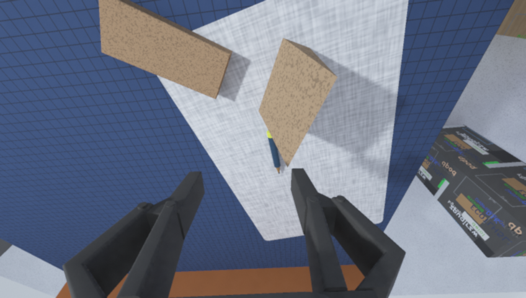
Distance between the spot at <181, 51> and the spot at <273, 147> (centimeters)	18.2
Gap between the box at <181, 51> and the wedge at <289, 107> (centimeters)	5.4
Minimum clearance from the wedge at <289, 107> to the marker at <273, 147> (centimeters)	2.3
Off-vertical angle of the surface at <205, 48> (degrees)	90
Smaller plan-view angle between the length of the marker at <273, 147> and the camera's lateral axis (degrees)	79
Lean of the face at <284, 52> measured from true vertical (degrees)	18
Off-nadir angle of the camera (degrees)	38
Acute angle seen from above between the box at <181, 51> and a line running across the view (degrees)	25
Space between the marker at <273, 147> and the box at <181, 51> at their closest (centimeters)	9.2
